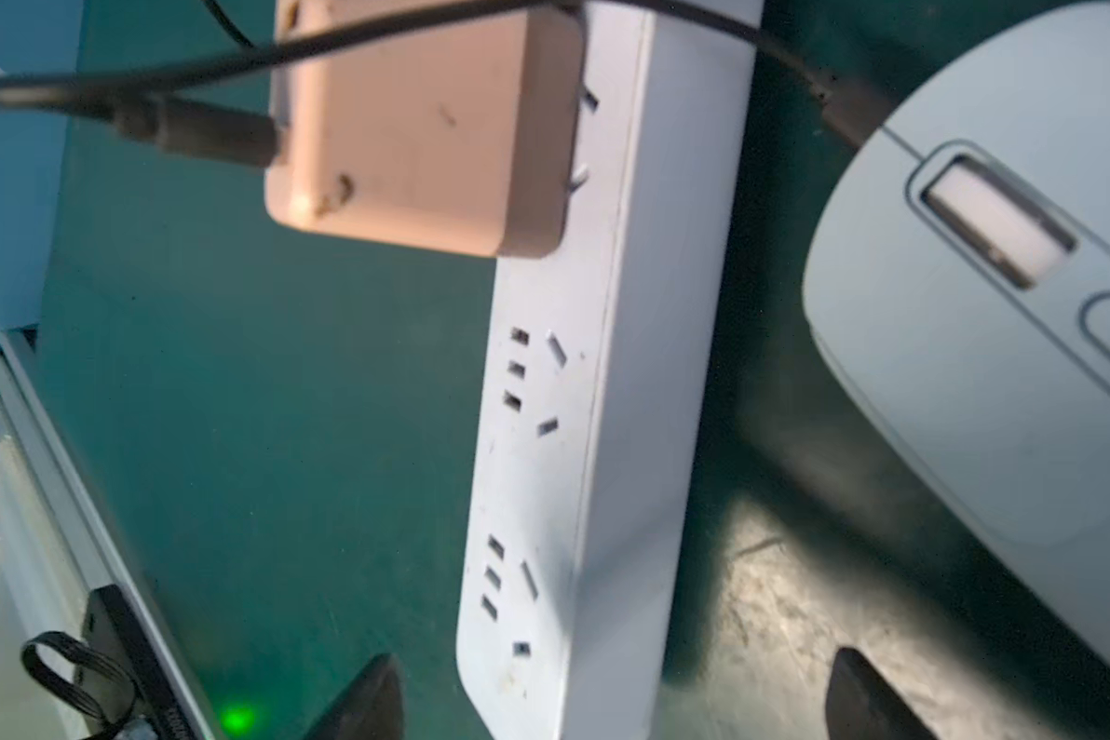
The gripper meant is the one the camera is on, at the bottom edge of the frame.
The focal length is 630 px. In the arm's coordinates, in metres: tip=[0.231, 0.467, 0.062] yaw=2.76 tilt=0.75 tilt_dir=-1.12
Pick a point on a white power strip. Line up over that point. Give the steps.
White power strip: pixel (603, 313)
Going straight down, the gripper lands at: (727, 608)
Error right in the image ≈ -0.007 m
Error up in the image ≈ 0.057 m
Image right, in the arm's axes = (cos(yaw), sin(yaw)) = (cos(2.76), sin(2.76)) = (-0.928, 0.372)
Image up, in the arm's axes = (-sin(yaw), cos(yaw)) = (-0.372, -0.928)
Move = error right · image right + error up · image up = -0.007 · (-0.928, 0.372) + 0.057 · (-0.372, -0.928) = (-0.015, -0.056) m
Goal = tip + move = (0.231, 0.467) + (-0.015, -0.056) = (0.216, 0.411) m
Length of the move = √((-0.015)² + (-0.056)²) = 0.058 m
Lined up before the move (within 0.02 m)? 0.058 ≥ 0.02, so no
